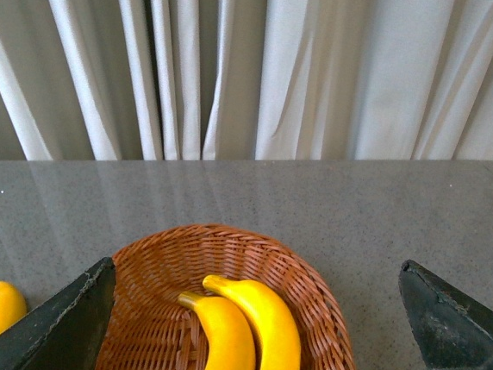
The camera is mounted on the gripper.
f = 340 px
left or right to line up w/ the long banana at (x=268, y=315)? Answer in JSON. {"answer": "right"}
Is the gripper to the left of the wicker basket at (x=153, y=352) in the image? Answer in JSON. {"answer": false}
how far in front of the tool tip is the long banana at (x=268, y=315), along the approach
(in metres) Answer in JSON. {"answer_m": 0.123}
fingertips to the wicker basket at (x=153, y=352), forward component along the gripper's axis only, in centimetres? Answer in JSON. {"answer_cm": 12.3}
